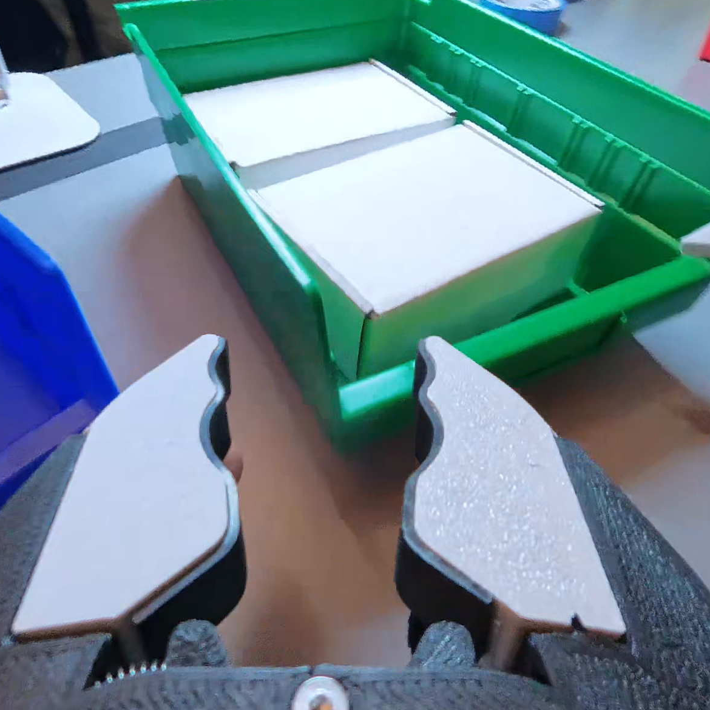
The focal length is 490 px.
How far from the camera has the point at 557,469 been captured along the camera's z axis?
0.086 metres

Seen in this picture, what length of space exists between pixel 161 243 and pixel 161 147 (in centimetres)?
12.7

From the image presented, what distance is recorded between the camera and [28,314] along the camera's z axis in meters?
0.179

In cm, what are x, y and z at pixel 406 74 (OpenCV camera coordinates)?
(3.8, -21.4, 39.0)

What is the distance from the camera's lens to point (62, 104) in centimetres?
42.0

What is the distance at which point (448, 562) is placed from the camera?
0.068 metres

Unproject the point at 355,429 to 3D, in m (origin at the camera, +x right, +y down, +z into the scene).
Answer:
(0.000, 0.028, 0.182)

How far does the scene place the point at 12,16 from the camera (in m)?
1.566

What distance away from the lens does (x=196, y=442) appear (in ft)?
0.286

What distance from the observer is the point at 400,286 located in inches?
8.38

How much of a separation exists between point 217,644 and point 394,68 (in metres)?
0.423

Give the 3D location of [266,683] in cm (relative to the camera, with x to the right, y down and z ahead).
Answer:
(-0.9, 3.5, 5.0)

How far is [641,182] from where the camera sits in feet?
0.851

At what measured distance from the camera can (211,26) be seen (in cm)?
31.7
